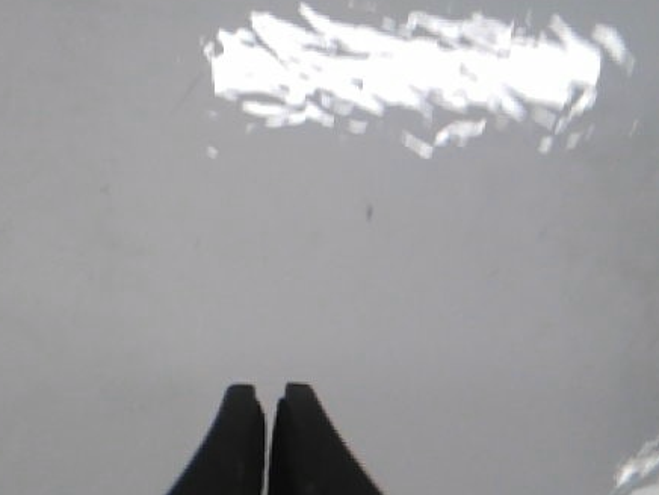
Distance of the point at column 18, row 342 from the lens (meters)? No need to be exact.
0.19 meters
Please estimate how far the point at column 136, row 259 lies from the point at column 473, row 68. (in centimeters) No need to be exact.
12 centimeters
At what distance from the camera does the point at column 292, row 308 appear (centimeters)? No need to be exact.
21 centimeters
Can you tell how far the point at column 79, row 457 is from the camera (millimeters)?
189 millimeters
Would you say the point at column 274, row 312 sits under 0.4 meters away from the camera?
Yes
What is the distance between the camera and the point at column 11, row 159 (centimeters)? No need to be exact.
20 centimeters
